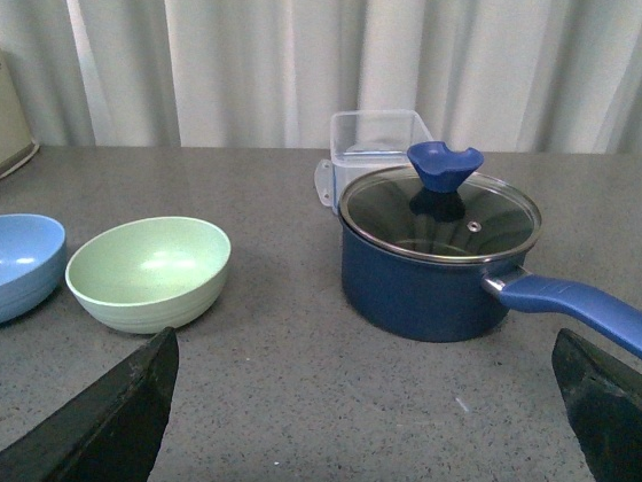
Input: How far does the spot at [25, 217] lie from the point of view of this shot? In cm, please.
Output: 44.3 cm
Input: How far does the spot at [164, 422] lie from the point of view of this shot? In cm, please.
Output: 9.3 cm
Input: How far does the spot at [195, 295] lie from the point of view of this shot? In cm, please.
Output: 35.2 cm
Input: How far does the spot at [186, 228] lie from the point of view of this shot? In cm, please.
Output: 44.4 cm
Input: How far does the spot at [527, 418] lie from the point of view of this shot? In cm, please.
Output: 31.2 cm
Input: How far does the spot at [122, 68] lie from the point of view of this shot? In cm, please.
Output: 70.3 cm
